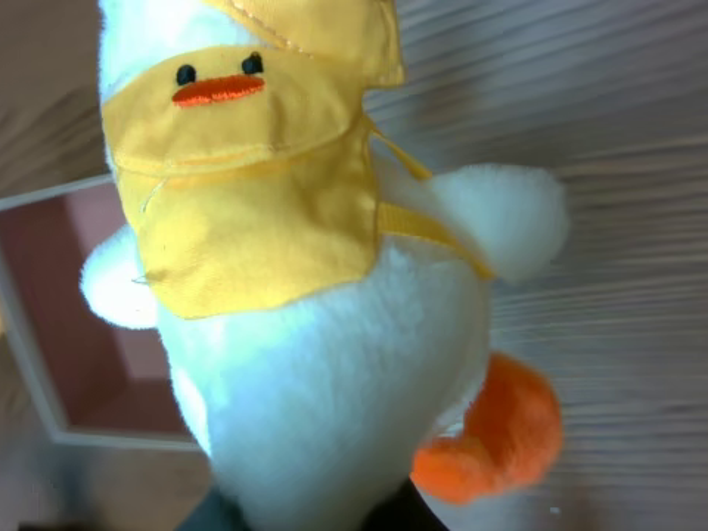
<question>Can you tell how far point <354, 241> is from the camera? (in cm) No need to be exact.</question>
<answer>Maybe 8 centimetres.</answer>
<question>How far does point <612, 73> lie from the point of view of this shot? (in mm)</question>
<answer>Its depth is about 268 millimetres.</answer>
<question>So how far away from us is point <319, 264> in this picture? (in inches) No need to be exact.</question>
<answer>Roughly 3 inches.</answer>
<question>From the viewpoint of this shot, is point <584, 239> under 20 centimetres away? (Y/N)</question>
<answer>N.</answer>
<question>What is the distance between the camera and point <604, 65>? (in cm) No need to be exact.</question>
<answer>Estimated at 27 centimetres.</answer>
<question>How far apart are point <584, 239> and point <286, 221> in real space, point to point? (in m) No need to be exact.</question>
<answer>I'd say 0.27 metres.</answer>
